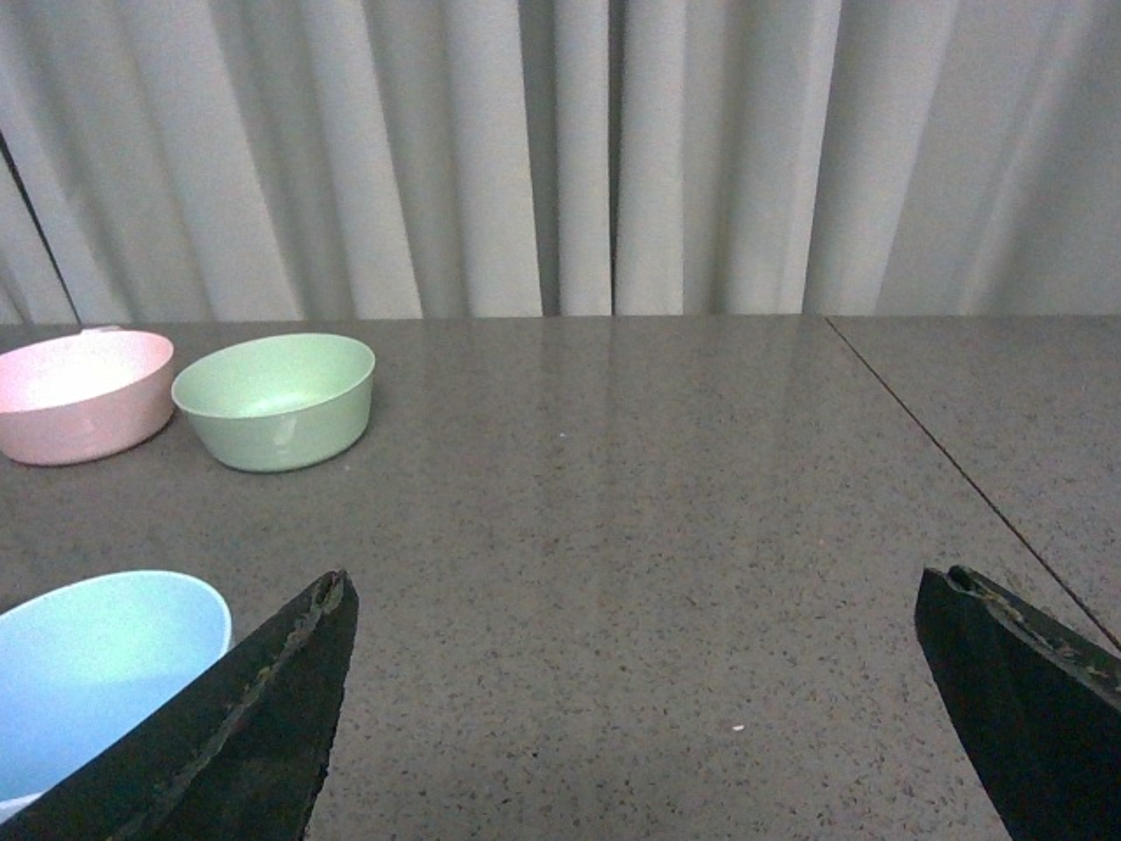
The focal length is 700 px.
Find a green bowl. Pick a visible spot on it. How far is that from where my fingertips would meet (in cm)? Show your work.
Where the fingertips would meet: pixel (617, 585), depth ≈ 10.0 cm
Green bowl: pixel (298, 424), depth ≈ 38.4 cm
Ahead = object depth - fingertip depth = 38.4 - 10.0 = 28.4 cm
Right of the fingertips ≈ -15.3 cm
Down from the fingertips ≈ -2.4 cm
Total distance = √(ahead² + right² + down²) = √(28.4² + (-15.3)² + (-2.4)²) = 32.3 cm
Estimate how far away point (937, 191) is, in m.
0.599
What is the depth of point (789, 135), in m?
0.554
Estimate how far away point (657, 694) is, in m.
0.270
